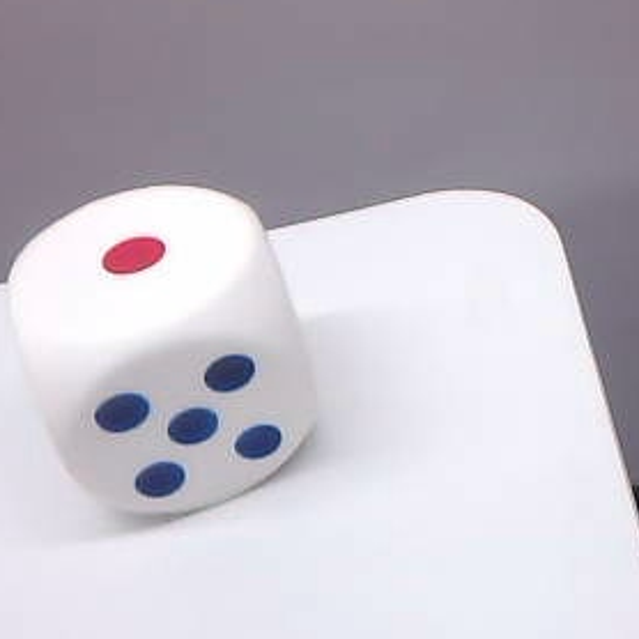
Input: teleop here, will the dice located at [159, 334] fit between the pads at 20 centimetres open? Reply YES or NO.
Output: YES
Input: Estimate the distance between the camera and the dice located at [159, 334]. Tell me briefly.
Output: 31.0 centimetres, roughly.
